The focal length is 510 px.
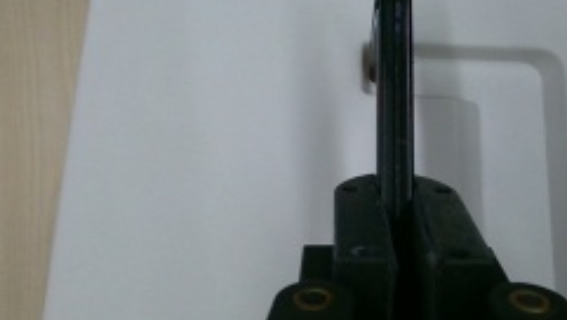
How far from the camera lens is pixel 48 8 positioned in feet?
1.177

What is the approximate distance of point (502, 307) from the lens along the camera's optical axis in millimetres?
67

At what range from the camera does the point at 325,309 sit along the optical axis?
70mm

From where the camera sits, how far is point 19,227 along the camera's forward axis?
0.332 metres

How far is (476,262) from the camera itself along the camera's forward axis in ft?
0.241

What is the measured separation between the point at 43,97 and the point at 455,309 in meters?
0.332

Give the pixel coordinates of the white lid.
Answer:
(196, 130)

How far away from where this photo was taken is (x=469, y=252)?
0.076 metres

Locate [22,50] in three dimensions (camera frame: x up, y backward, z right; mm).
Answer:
(71, -354, -168)

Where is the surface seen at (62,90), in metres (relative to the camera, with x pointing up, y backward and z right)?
(0.044, -0.348, -0.141)

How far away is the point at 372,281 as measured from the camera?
76 millimetres

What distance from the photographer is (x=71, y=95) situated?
0.346m
